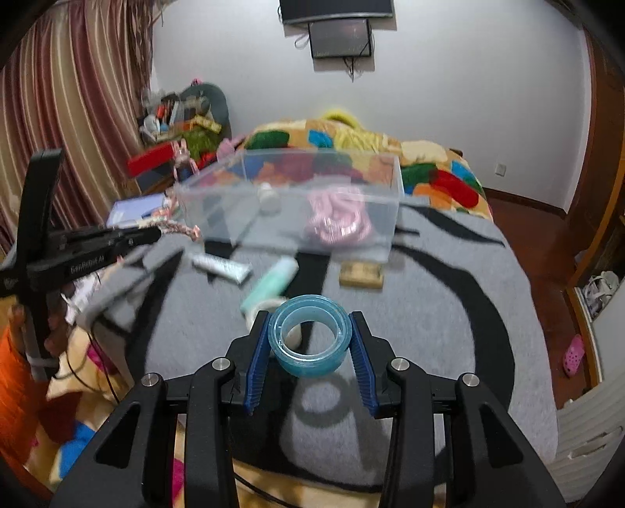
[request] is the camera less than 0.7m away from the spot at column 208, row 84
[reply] no
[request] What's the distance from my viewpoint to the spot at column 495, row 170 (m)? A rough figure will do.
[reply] 1.36m
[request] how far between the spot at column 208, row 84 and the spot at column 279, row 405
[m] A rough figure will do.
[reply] 2.13m
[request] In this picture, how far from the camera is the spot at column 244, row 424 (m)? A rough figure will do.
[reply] 0.13m
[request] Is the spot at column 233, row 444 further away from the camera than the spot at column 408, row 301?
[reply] no
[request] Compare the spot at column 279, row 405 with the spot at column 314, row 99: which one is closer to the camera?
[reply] the spot at column 279, row 405
